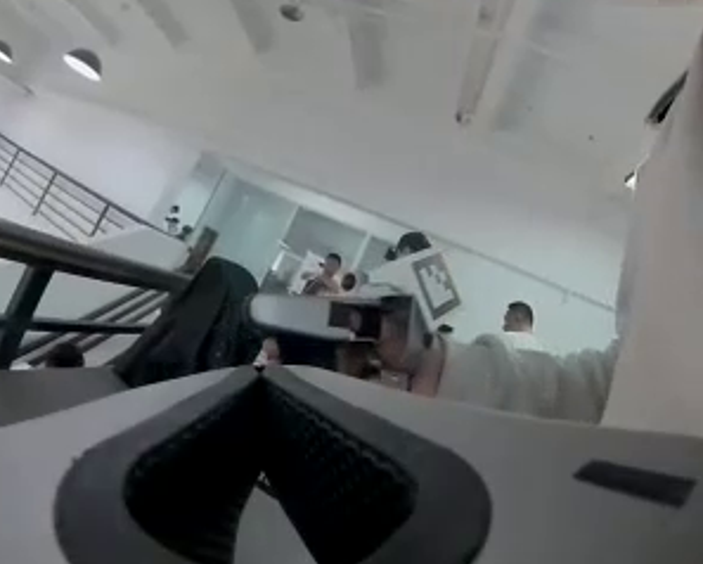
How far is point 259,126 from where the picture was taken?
3910 mm

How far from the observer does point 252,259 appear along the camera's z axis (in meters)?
5.175

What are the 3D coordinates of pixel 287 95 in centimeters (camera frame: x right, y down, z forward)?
(-71.2, -223.6, 389.4)

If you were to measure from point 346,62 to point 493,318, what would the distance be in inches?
120.34

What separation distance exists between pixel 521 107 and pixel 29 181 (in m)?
6.655

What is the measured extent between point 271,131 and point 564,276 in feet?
11.336

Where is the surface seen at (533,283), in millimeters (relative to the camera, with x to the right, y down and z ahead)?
(1730, 59, 3438)

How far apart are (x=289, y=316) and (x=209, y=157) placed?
5059 mm

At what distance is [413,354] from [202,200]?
5.206 m

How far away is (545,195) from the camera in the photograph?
3426 millimetres

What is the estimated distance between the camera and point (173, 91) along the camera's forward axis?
4.024 m

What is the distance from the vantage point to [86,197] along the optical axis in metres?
4.043

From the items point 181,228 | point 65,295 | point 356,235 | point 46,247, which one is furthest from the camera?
point 356,235

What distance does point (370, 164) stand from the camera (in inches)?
147.09

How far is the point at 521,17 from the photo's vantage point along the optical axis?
1.951 meters

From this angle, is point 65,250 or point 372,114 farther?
point 372,114

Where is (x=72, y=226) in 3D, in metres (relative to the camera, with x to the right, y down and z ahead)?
(-3.861, -0.615, 4.014)

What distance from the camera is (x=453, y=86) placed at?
3263mm

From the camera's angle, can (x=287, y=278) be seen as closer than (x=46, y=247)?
No

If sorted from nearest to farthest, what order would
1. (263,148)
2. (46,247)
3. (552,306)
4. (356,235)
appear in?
(46,247)
(552,306)
(263,148)
(356,235)

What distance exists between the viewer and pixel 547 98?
2763mm

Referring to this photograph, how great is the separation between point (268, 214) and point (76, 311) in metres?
3.315

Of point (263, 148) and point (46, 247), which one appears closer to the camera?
point (46, 247)
